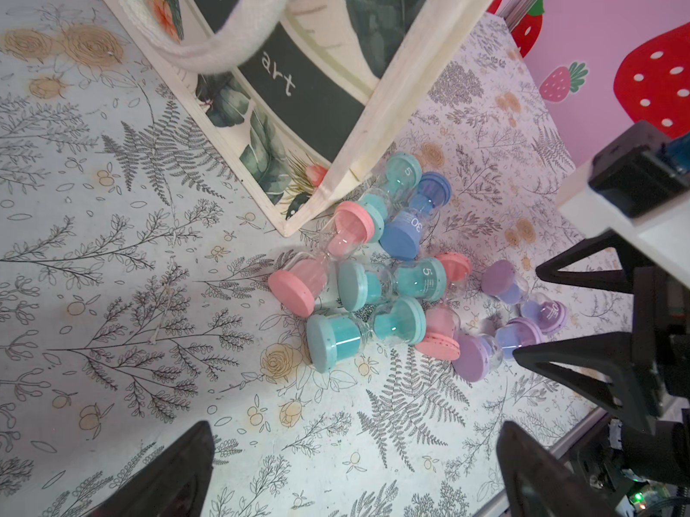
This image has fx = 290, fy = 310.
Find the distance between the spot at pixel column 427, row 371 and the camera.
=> The camera is 28.4 centimetres from the spot at pixel column 427, row 371.
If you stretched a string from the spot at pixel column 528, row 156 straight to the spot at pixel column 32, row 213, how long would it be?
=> Roughly 62.2 centimetres.
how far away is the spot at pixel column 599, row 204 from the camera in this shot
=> Close to 14.5 centimetres.
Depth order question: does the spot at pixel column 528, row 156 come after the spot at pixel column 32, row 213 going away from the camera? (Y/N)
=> Y
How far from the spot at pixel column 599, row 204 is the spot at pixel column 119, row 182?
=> They're about 32.4 centimetres apart.
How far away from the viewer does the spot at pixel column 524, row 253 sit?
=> The depth is 40.6 centimetres.
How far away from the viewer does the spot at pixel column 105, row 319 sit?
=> It's 20.6 centimetres away.
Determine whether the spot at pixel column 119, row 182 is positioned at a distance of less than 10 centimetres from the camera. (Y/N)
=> N
